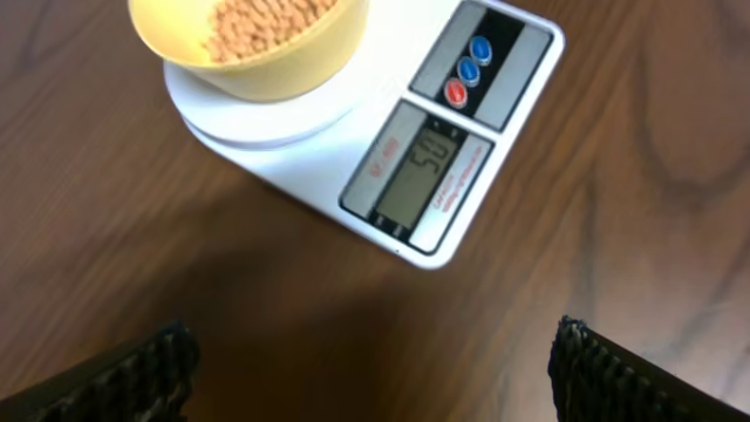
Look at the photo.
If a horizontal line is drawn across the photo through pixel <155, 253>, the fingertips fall below it.
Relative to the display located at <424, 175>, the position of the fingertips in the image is lower.
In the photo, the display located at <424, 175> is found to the right of the gripper.
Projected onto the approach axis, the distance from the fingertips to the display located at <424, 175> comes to 11.2 cm.
